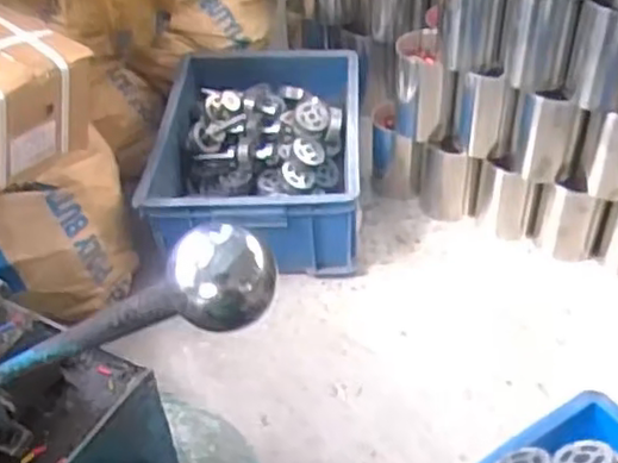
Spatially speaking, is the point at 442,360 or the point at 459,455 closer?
the point at 459,455

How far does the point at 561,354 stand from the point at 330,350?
292mm

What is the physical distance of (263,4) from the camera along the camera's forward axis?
1398mm

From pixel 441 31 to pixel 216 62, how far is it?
39.7 cm

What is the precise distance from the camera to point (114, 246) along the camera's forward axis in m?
1.068

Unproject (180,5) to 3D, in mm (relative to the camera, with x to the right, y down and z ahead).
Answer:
(-208, -365, 1276)

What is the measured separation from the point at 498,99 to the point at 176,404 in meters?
0.571

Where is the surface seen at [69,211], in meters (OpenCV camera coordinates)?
(-0.305, -0.026, 0.998)

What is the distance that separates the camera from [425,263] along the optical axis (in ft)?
3.688

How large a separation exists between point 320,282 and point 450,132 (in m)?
0.278

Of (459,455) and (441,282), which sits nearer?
(459,455)

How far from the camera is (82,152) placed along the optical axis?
1.059m

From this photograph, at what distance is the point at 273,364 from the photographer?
39.44 inches

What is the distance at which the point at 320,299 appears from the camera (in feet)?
3.525

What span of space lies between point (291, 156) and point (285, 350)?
0.299 m

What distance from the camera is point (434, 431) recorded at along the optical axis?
93.0 centimetres

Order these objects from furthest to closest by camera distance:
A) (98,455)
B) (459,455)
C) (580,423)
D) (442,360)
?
(442,360)
(459,455)
(580,423)
(98,455)

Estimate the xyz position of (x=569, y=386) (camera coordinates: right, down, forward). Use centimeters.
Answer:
(31.7, 18.8, 95.9)

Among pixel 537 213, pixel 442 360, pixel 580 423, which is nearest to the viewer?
pixel 580 423

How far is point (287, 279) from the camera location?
3.605ft

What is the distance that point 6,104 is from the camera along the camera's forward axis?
34.90 inches

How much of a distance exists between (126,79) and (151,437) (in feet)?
2.278

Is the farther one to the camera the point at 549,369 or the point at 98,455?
the point at 549,369
